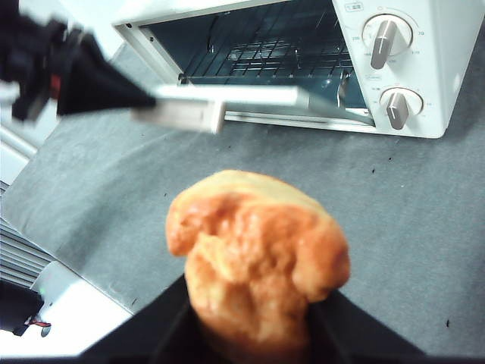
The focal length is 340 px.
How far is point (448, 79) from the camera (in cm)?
29.4
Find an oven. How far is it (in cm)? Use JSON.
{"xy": [447, 68], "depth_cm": 28.5}
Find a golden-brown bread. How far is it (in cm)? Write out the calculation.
Position in the image: (258, 250)
Endpoints: (189, 296), (343, 233)
Apparent size = √((343 - 189)² + (296 - 233)²) = 166 px
Actual size ≈ 4.2 cm
Depth = focal length × actual size / apparent size = 340 × 4.2 / 166 = 8.6 cm
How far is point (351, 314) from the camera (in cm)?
7.9
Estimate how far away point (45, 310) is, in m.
0.501
